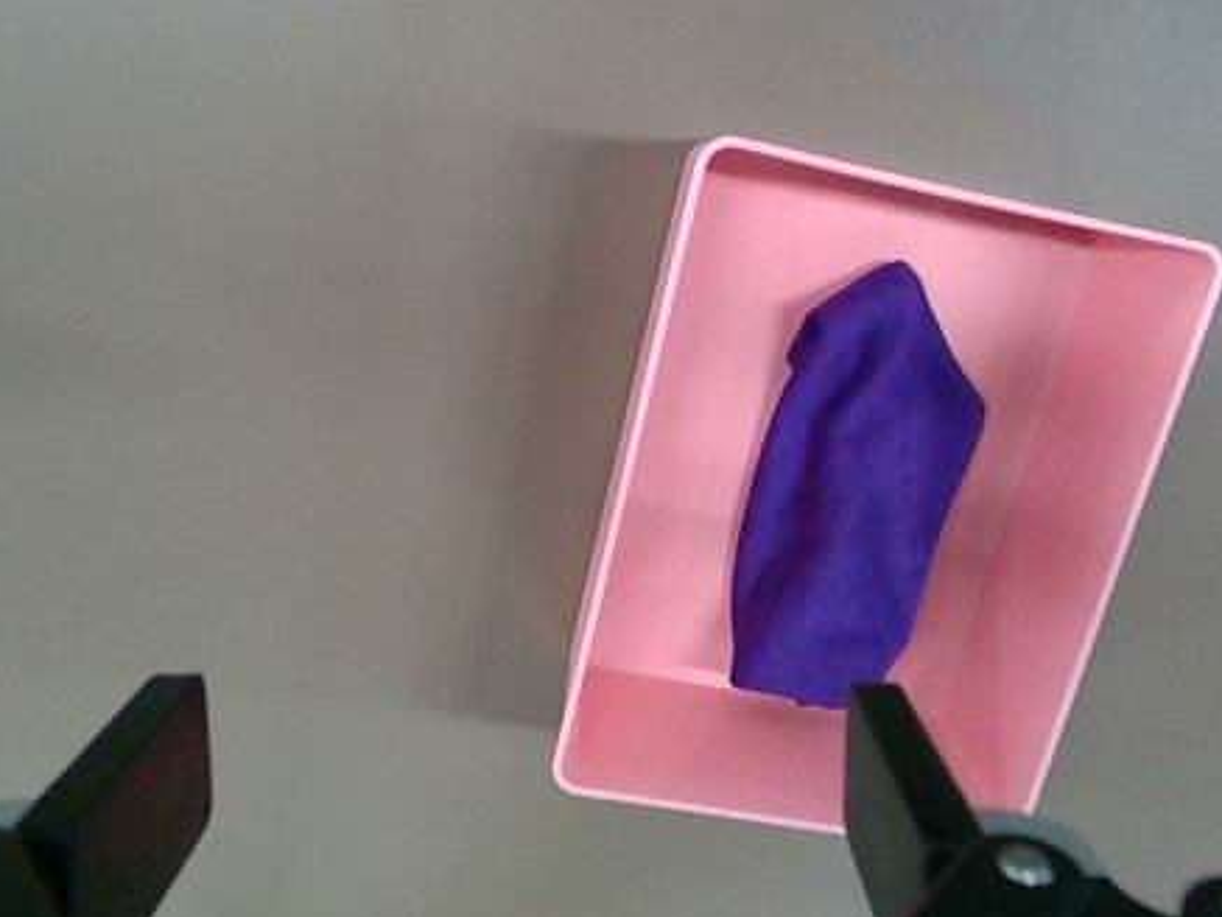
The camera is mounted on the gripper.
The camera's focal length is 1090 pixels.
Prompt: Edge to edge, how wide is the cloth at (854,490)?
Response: 4.2in

